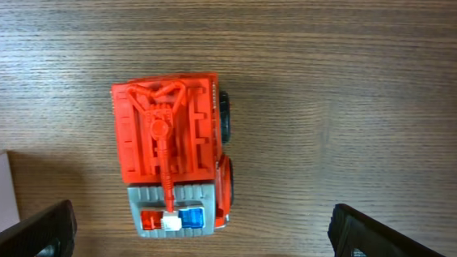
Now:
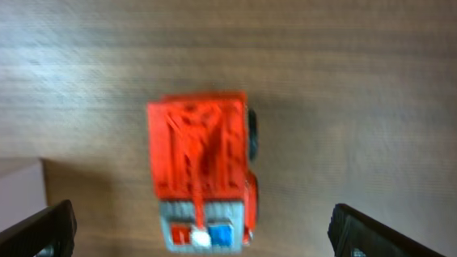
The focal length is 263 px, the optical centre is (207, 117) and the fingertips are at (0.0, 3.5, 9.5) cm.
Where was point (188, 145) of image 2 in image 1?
[154, 126]
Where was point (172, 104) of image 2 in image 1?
[136, 83]
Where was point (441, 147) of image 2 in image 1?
[411, 124]
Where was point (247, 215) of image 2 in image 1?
[219, 196]
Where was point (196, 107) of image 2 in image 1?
[160, 86]
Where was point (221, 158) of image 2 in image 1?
[189, 139]
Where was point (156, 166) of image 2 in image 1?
[122, 150]
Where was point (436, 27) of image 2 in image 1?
[405, 5]
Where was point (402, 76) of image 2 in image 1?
[373, 54]
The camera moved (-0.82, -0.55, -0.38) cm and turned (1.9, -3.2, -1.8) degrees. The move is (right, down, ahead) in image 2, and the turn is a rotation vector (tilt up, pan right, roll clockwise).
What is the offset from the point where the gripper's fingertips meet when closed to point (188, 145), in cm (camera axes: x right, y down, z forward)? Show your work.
Match in image 1: (154, 126)
Lens distortion: small
With the camera's turn undone = (154, 126) rotated by (-1.9, 3.2, 1.8) degrees = (169, 133)
Parallax in x = 169 - 188 = -19 px
Pixels from centre = 169 - 207 = -38 px
Depth = (focal length · move right - pixels from centre · move ahead) / parallax = (263 · (-0.82) - (-38) · (-0.38)) / (-19) = (-215.66 - 14.44) / (-19) = -230.1 / (-19) = 12.1 cm
Right of the camera = (x - centre x) · depth / focal length = (188 - 207) · 12.1 / 263 = -0.9 cm
Down from the camera = (y - centre y) · depth / focal length = (145 - 117) · 12.1 / 263 = 1.3 cm
Offset = (right, down, depth) - fingertips = (-0.9, 1.3, 12.1) - (0.0, 3.5, 9.5) = (-0.9, -2.2, 2.6) cm
Between the fingers? no
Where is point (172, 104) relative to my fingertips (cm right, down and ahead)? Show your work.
Match in image 1: (136, 83)
Lens distortion: small
With the camera's turn undone = (136, 83) rotated by (-1.9, 3.2, 1.8) degrees = (153, 90)
Parallax in x = 153 - 172 = -19 px
Pixels from centre = 153 - 207 = -54 px
Depth = (focal length · move right - pixels from centre · move ahead) / parallax = (263 · (-0.82) - (-54) · (-0.38)) / (-19) = (-215.66 - 20.52) / (-19) = -236.18 / (-19) = 12.4 cm
Right of the camera = (x - centre x) · depth / focal length = (172 - 207) · 12.4 / 263 = -1.7 cm
Down from the camera = (y - centre y) · depth / focal length = (104 - 117) · 12.4 / 263 = -0.6 cm
Offset = (right, down, depth) - fingertips = (-1.7, -0.6, 12.4) - (0.0, 3.5, 9.5) = (-1.7, -4.1, 2.9) cm
Between the fingers? no
